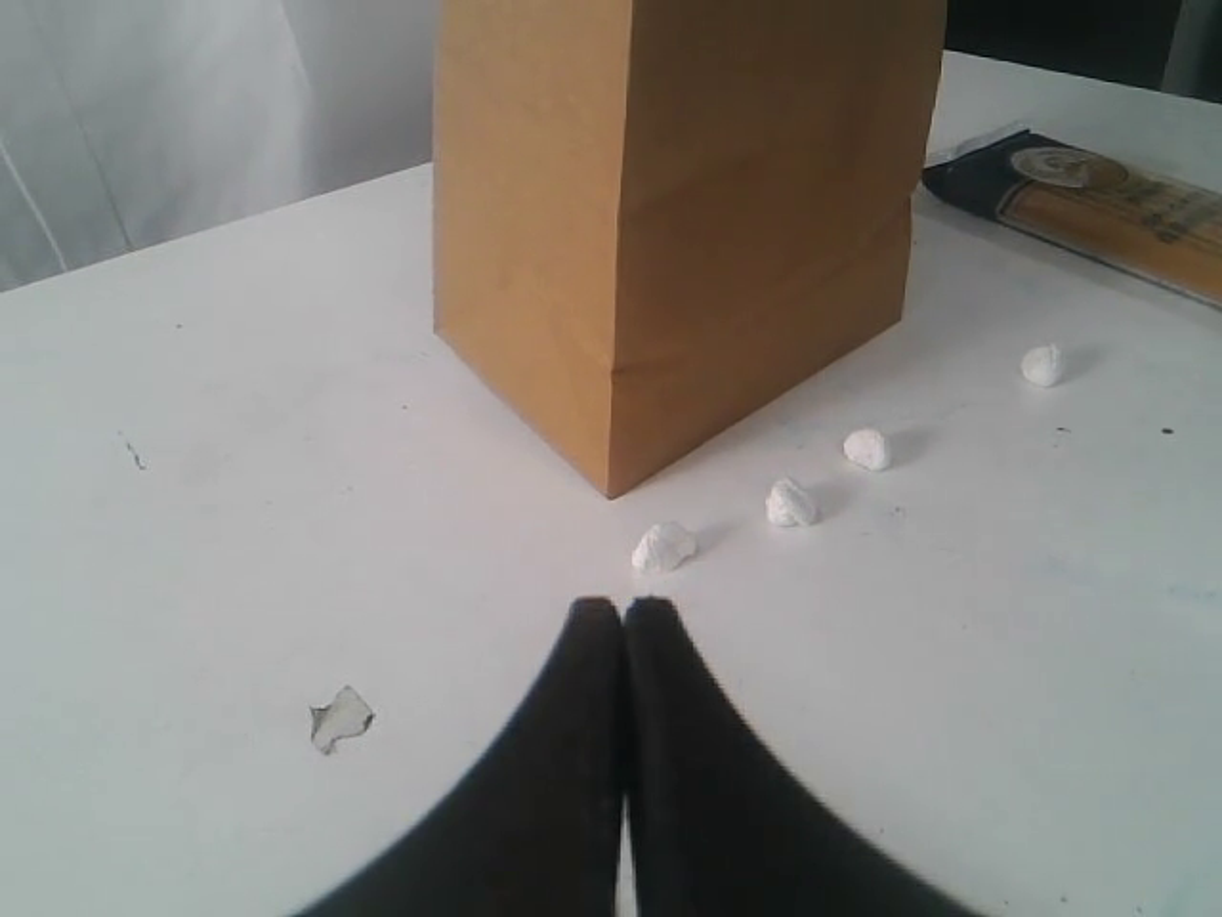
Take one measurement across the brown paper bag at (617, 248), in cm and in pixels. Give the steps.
Actual span: about 23.3 cm
Edges: (436, 248), (907, 248)
Span in the image = 907 - 436 = 471 px
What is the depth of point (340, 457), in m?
0.44
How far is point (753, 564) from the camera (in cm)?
36.2
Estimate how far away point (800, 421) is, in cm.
43.7
